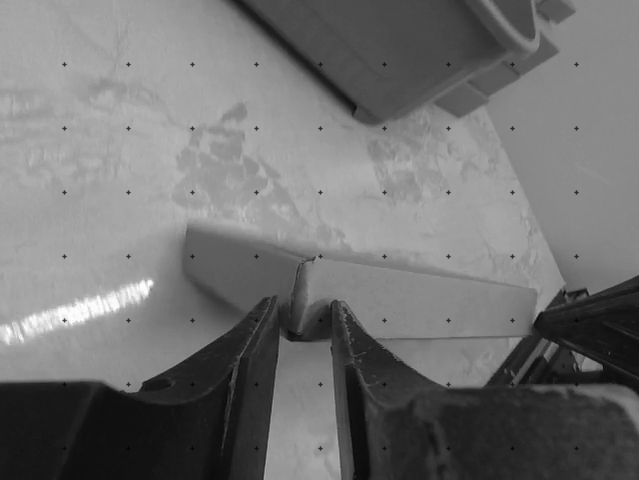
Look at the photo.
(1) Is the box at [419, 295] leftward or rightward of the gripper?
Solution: right
